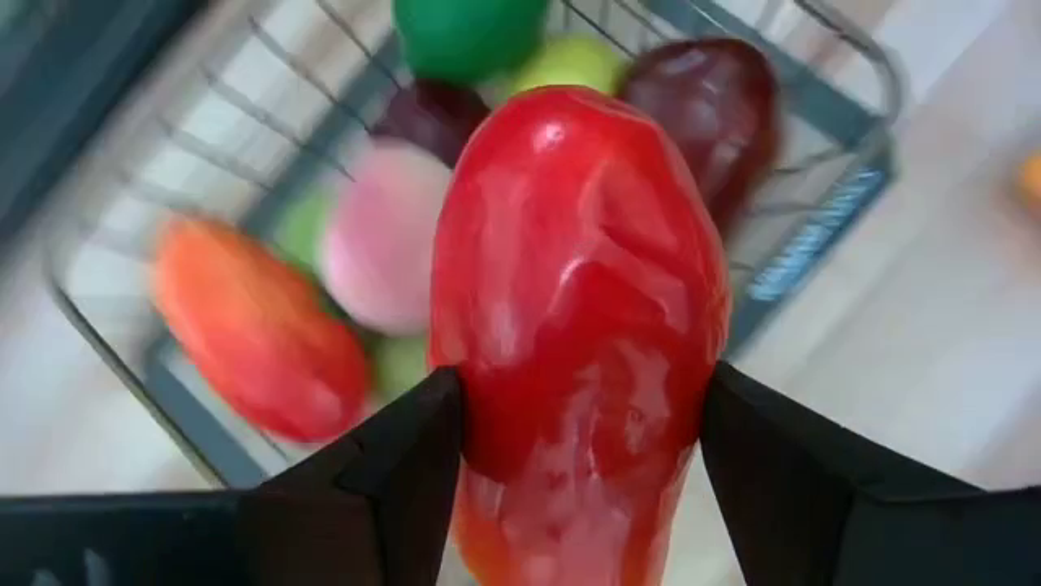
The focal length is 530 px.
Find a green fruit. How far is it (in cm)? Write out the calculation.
Location: (467, 38)
Endpoints: (404, 42), (537, 42)
Apparent span = 537 - 404 = 133 px
Physical span ≈ 6.2 cm
Distance = focal length * physical span / apparent span = 530 * 6.2 / 133 = 24.7 cm
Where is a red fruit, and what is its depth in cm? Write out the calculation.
Location: (272, 350)
Endpoints: (203, 373), (310, 285)
Apparent span = sqrt((310 - 203)^2 + (373 - 285)^2) = 139 px
Physical span ≈ 5.4 cm
Distance = focal length * physical span / apparent span = 530 * 5.4 / 139 = 20.6 cm
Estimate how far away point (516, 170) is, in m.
0.089
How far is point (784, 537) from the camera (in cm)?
7.2
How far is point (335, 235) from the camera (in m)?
0.217
